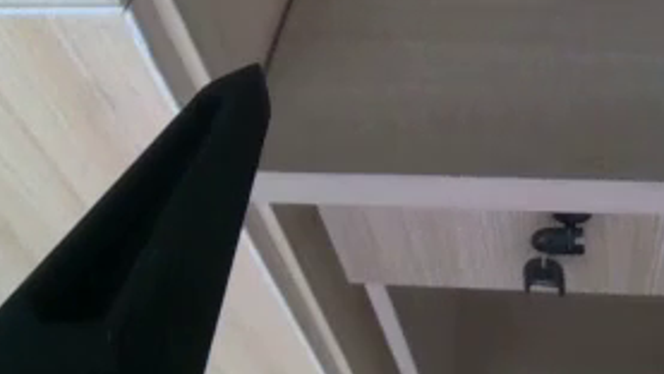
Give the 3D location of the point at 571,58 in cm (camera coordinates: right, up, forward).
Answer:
(13.3, 7.1, 41.7)

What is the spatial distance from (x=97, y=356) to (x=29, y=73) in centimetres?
33.0

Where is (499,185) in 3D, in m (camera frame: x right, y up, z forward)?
(0.084, 0.000, 0.386)

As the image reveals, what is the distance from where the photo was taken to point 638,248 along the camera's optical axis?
0.432 metres

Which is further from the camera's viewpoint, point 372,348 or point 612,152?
point 372,348

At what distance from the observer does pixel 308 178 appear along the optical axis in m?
0.413

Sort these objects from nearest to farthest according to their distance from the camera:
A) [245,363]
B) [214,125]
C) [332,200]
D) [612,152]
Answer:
[214,125]
[612,152]
[332,200]
[245,363]

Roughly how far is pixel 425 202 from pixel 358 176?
37 mm

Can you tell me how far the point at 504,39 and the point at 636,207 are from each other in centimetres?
12.5

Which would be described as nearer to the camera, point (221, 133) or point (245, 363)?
point (221, 133)

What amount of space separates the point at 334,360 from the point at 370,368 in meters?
0.081

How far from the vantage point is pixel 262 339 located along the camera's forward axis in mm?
601

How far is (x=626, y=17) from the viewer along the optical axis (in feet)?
1.401

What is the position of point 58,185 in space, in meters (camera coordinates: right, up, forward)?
(-0.146, 0.002, 0.468)

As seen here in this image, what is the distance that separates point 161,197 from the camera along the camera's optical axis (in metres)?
0.104

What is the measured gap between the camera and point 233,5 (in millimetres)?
414

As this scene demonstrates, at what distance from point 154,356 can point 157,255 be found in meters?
0.011

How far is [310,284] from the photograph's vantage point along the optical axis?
553 mm

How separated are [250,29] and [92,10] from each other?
11.0 cm

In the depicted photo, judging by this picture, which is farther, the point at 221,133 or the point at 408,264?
the point at 408,264

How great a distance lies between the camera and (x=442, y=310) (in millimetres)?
791

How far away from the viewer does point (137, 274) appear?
0.094 m

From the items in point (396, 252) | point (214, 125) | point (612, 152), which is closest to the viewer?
point (214, 125)
